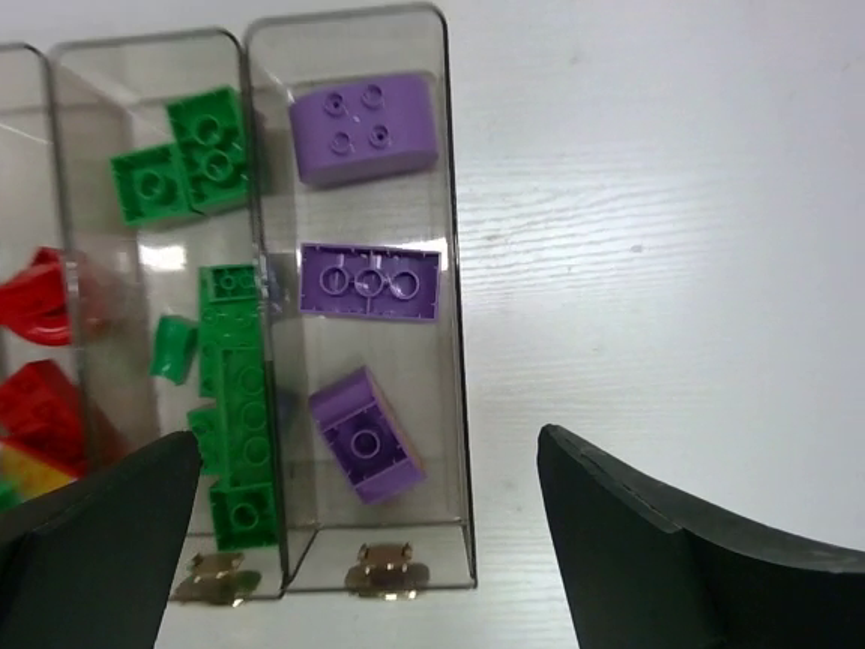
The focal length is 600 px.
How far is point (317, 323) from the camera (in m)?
0.294
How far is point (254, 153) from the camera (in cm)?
23.1
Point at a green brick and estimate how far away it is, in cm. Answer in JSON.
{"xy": [149, 176], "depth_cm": 26.9}
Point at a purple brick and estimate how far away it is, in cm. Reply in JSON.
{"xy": [389, 284], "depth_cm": 26.5}
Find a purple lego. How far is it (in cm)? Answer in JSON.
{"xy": [359, 131], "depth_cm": 24.3}
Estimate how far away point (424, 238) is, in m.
0.286
